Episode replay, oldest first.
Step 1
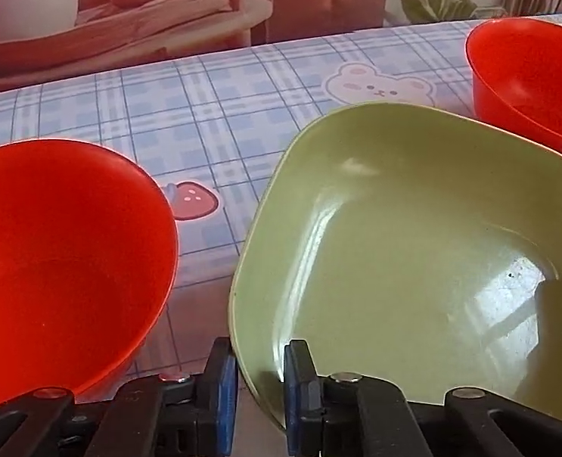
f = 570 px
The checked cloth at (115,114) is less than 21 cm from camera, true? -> No.
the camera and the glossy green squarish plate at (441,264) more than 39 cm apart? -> No.
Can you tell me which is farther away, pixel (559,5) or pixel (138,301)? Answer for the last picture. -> Pixel (559,5).
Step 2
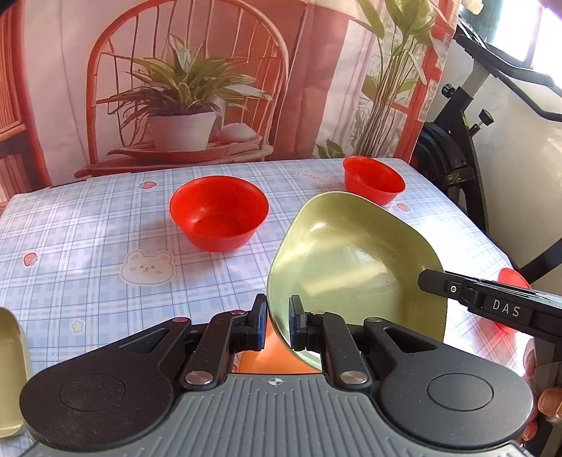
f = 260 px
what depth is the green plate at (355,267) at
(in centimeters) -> Approximately 19.2 cm.
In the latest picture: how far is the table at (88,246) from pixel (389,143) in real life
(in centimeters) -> Approximately 79.4 cm.
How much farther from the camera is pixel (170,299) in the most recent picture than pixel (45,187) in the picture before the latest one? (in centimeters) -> 4.8 cm.
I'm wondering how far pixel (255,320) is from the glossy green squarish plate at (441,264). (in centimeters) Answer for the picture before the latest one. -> Approximately 7.6 cm.
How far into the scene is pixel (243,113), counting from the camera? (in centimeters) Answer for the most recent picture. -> Approximately 52.1 cm.
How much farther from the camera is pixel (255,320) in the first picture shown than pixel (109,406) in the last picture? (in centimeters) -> 11.9 cm.
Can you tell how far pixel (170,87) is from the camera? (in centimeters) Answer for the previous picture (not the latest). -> Approximately 32.6 cm.
